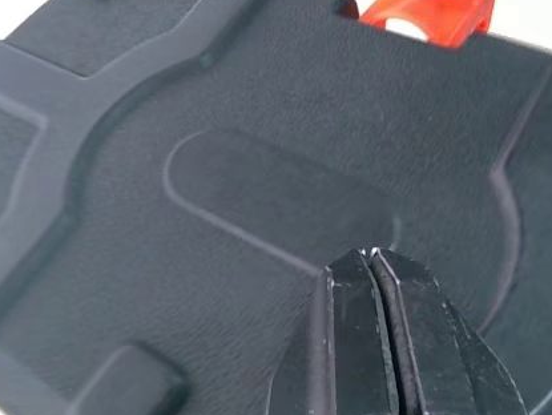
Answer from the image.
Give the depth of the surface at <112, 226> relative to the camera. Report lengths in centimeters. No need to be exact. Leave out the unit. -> 13
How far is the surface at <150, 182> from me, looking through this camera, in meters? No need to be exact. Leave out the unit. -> 0.14
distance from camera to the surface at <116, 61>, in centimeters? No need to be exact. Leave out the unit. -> 16
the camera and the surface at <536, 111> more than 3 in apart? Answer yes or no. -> Yes.
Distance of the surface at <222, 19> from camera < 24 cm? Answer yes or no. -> Yes.
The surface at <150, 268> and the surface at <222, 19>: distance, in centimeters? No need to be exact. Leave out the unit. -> 8
